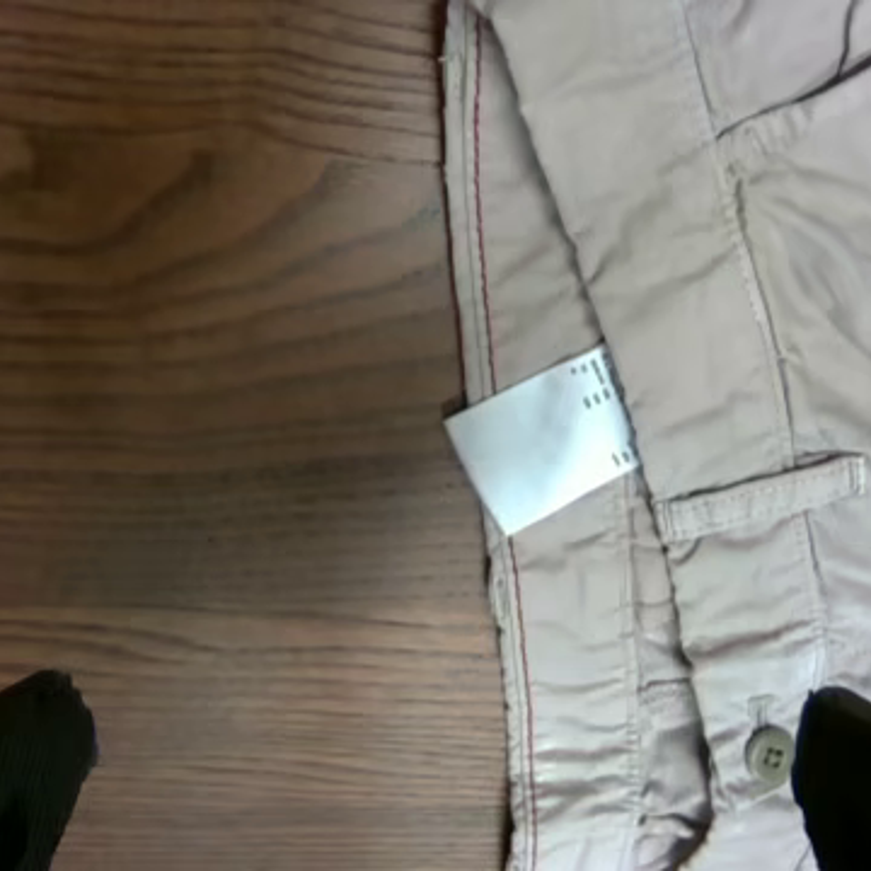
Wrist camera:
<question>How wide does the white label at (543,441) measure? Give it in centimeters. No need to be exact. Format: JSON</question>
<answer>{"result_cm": 4}</answer>
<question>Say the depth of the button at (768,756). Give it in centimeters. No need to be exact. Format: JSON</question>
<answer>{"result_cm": 26}</answer>
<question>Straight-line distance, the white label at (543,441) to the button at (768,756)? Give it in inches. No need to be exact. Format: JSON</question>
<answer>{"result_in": 6}</answer>
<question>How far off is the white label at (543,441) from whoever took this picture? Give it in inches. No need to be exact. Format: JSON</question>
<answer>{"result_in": 8}</answer>
